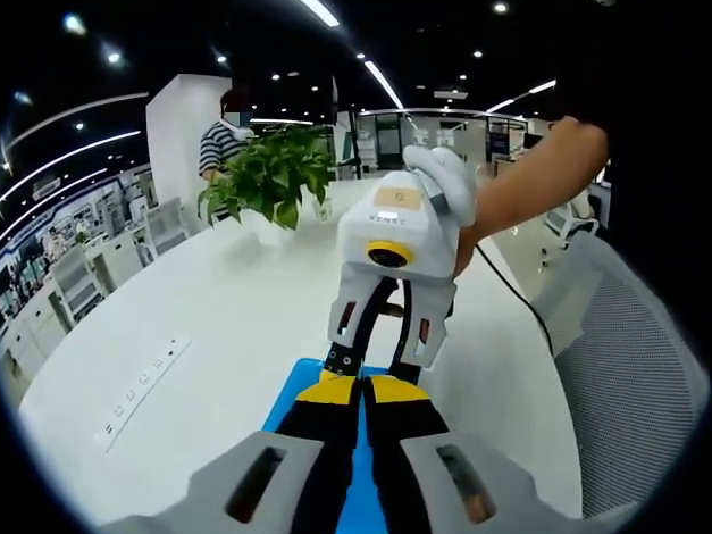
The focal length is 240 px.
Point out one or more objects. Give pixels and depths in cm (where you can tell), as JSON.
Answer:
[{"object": "white power strip", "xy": [139, 388]}, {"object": "potted plant", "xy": [271, 176], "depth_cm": 51.2}, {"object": "blue container", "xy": [290, 394]}]

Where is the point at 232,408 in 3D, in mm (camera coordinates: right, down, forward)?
(-154, 174, 230)

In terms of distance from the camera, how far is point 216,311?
41.3 cm

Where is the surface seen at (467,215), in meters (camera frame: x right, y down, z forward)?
(0.063, -0.029, 0.123)

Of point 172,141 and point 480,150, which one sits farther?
point 480,150

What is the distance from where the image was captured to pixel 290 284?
1.582 ft

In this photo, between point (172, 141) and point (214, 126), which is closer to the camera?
point (214, 126)

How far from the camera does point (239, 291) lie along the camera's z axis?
1.551 ft

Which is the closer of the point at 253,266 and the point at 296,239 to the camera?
the point at 253,266

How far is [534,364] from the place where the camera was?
23.5 cm

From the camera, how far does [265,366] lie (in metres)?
0.295

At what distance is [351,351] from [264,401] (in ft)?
0.546

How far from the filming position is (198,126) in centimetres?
222.3

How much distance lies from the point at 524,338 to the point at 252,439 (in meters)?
0.363

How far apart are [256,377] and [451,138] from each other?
21.198 feet

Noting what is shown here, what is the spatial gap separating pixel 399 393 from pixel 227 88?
4.092 meters

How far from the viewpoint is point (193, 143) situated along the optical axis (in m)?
2.234

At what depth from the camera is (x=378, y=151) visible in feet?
19.046
